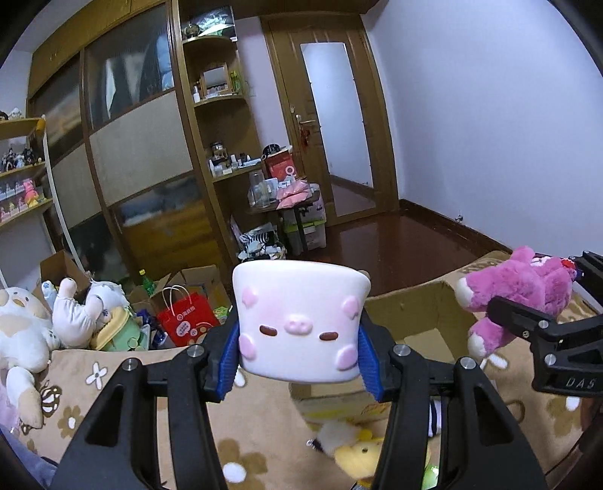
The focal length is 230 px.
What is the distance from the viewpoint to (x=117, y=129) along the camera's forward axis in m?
0.90

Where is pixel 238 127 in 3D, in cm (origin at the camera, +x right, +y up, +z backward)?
(-37.3, 73.8, -128.3)

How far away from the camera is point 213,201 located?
117.5 centimetres

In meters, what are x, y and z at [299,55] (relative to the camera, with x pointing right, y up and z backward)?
(0.008, 1.544, -1.419)

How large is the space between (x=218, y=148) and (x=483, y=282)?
56.05 inches

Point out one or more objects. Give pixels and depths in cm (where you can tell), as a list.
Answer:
- beige flower-print blanket [81,392]
- white squishy pig-face cube [300,320]: 8.5 cm
- open cardboard box [426,313]: 32.9 cm
- yellow plush [358,452]

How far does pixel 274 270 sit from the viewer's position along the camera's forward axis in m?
0.09

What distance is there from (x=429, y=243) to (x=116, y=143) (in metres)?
2.14

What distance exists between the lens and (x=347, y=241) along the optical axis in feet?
5.82

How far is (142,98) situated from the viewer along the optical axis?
2.893 feet

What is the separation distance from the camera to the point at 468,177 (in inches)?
46.44

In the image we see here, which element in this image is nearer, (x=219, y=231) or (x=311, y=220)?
(x=219, y=231)

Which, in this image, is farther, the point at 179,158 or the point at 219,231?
the point at 219,231

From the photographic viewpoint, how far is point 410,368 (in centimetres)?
6.4

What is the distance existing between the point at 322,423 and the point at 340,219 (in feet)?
6.28

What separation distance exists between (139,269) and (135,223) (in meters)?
0.32

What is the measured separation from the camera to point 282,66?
1440mm

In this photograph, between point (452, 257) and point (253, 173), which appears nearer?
point (253, 173)
